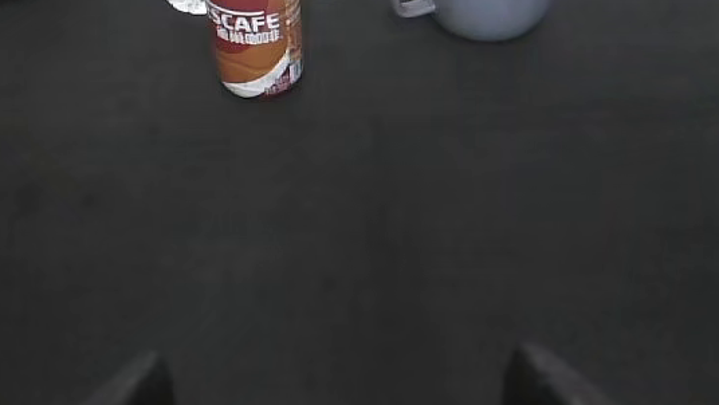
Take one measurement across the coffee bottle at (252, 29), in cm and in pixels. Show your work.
Real span ≈ 4.4 cm
Opposite edges: (215, 32), (301, 27)
Apparent span = √((301 − 215)² + (32 − 27)²) = 86 px
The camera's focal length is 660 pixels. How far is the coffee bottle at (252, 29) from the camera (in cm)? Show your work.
Distance = focal length × real span ÷ apparent span = 660 × 4.4 ÷ 86 = 33.8 cm
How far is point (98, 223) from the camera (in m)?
0.311
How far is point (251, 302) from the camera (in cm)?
28.1
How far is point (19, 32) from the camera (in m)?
0.408
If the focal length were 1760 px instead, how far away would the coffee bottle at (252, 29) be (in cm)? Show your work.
Distance = focal length × real span ÷ apparent span = 1760 × 4.4 ÷ 86 = 90.0 cm
